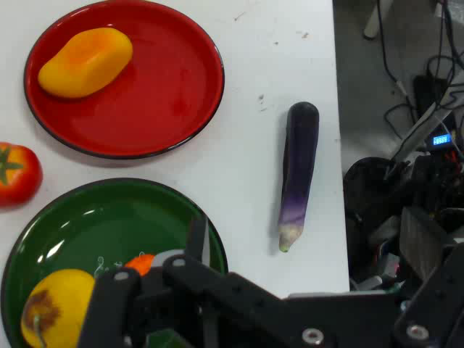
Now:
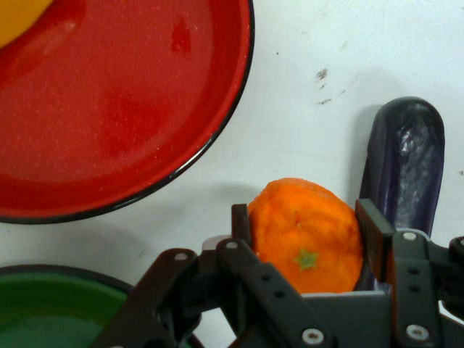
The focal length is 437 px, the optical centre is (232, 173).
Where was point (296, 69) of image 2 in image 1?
[247, 98]
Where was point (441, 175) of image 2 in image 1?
[315, 136]
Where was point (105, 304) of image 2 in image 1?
[163, 196]
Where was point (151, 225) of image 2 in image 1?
[180, 168]
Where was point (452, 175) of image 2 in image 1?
[326, 143]
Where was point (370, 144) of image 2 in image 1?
[285, 128]
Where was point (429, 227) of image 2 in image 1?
[311, 158]
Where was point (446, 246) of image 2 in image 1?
[325, 174]
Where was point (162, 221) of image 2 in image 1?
[185, 166]
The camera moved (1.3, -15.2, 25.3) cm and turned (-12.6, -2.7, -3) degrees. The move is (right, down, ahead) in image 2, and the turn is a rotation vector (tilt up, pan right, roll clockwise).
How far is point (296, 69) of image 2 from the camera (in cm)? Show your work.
Match in image 1: (247, 98)
Lens distortion: small
Without the rotation = (247, 98) rotated by (12.6, 2.7, 3) degrees = (276, -5)
Parallax in y = -5 - 69 = -74 px
Pixels from centre = -5 - 173 = -178 px
Depth = (focal length · move down - pixels from centre · move ahead) / parallax = (437 · (-15.2) - (-178) · 25.3) / (-74) = (-6642.4 - (-4503.4)) / (-74) = -2139 / (-74) = 28.9 cm
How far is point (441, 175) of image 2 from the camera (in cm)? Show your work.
Match in image 1: (315, 136)
Lens distortion: small
Without the rotation = (315, 136) rotated by (12.6, 2.7, 3) degrees = (345, 40)
Parallax in y = 40 - 175 = -135 px
Pixels from centre = 40 - 173 = -133 px
Depth = (focal length · move down - pixels from centre · move ahead) / parallax = (437 · (-15.2) - (-133) · 25.3) / (-135) = (-6642.4 - (-3364.9)) / (-135) = -3277.5 / (-135) = 24.3 cm
